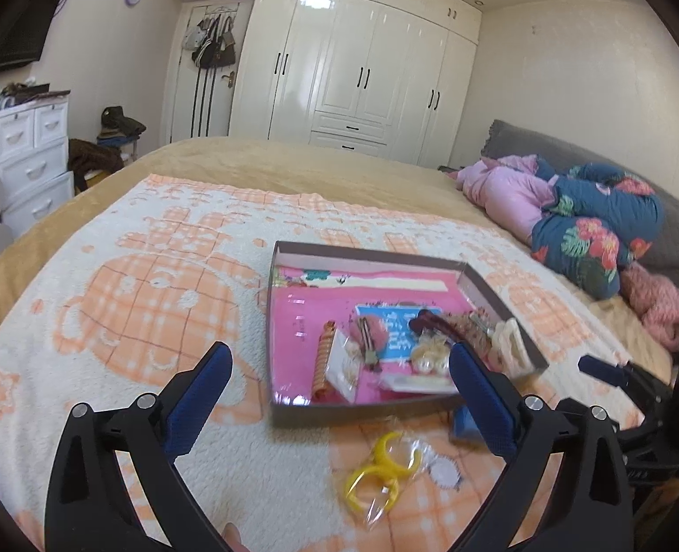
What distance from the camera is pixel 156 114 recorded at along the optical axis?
2.15 m

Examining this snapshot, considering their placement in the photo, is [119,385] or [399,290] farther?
[399,290]

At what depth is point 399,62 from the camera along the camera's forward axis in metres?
2.05

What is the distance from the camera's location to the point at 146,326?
0.22 metres

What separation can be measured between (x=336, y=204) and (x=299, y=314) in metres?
0.36

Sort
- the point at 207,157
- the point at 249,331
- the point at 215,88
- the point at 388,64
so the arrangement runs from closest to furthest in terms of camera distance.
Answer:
the point at 249,331 → the point at 207,157 → the point at 388,64 → the point at 215,88

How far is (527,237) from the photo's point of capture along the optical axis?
736 mm

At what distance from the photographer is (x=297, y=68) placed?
197.4 centimetres

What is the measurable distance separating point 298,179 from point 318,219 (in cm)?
30.5

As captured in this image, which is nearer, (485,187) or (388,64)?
(485,187)

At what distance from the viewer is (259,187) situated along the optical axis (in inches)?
24.14

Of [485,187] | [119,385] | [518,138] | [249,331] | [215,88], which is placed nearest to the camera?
[119,385]

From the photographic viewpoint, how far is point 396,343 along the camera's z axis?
0.924 ft

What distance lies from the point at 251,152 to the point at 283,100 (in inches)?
62.20

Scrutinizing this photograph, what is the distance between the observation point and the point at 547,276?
1.830 feet

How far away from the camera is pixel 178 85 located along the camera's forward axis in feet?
6.96

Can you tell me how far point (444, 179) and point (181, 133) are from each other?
288.4 cm

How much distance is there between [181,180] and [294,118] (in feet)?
6.93

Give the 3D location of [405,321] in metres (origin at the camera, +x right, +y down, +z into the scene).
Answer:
(0.078, 0.054, 0.313)

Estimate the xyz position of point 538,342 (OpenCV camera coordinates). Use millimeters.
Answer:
(302, 102, 322)

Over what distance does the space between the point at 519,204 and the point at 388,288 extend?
2.469ft

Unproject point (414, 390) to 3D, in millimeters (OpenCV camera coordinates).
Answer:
(61, 93, 202)
